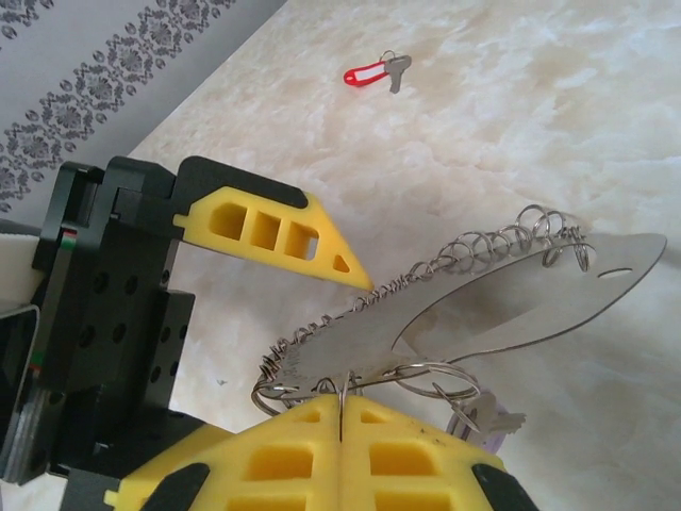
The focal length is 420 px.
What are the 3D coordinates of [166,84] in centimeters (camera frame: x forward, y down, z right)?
(63.9, -27.0, -26.8)

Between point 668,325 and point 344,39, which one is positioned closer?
point 668,325

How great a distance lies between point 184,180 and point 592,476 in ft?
0.605

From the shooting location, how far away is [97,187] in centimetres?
12.7

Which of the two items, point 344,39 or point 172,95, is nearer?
point 344,39

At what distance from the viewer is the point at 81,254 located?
0.119 m

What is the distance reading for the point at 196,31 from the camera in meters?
0.638

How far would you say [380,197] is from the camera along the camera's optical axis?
0.994 ft

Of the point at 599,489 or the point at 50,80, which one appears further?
the point at 50,80

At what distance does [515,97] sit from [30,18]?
0.584m

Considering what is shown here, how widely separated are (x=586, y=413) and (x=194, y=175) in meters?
0.179

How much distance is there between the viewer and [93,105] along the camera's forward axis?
0.589 meters

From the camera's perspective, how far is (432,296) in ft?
0.756

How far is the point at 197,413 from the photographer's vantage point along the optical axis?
268 mm

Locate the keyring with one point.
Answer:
(346, 346)

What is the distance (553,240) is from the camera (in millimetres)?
222

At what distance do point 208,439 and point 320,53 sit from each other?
449mm

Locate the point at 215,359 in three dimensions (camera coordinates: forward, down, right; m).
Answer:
(0.288, 0.068, -0.086)
